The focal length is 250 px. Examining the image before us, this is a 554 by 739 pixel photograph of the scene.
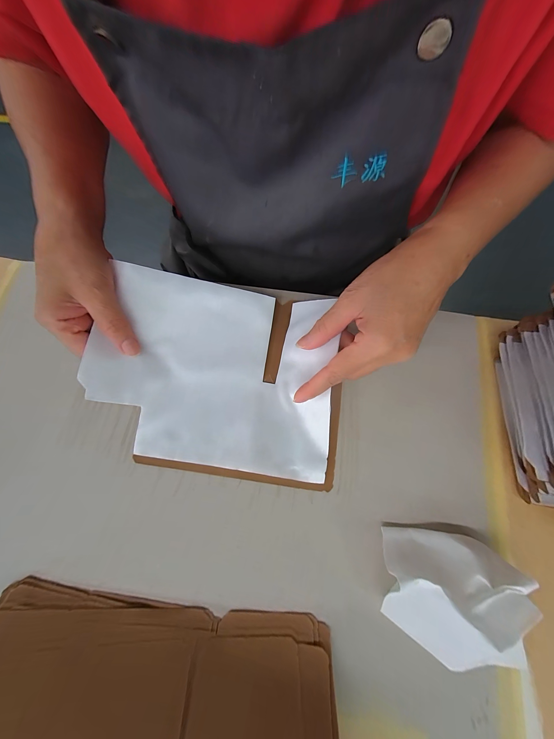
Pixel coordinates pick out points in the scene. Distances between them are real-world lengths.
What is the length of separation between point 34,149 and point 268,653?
1.524ft

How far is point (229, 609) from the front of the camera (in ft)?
0.687

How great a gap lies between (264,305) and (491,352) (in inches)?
9.76

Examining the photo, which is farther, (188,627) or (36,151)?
(36,151)

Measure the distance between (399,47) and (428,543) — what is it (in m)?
0.330

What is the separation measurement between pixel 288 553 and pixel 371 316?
212 millimetres

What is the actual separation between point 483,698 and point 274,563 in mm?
177

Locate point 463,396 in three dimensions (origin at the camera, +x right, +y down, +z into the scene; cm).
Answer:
(19.0, 2.8, 25.8)

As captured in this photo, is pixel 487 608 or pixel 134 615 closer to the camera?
pixel 487 608

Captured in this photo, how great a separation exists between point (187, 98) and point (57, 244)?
0.146 meters

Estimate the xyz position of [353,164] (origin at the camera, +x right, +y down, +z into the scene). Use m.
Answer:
(0.055, -0.147, 0.182)

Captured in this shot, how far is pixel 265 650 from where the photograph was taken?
19.3 centimetres

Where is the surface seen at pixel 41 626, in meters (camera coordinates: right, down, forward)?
(-0.178, 0.195, 0.192)

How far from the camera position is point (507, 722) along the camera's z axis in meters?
0.186

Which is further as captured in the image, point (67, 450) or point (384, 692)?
point (67, 450)

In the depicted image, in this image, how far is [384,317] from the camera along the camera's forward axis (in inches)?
7.21

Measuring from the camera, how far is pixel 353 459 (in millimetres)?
244

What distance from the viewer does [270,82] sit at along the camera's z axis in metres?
0.138

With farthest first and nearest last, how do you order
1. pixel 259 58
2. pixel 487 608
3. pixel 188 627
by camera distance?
pixel 188 627, pixel 487 608, pixel 259 58

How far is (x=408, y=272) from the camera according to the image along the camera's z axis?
179 mm

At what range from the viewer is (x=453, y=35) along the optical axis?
0.127 meters

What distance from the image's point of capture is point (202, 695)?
0.174 meters

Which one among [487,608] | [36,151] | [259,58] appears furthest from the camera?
[36,151]
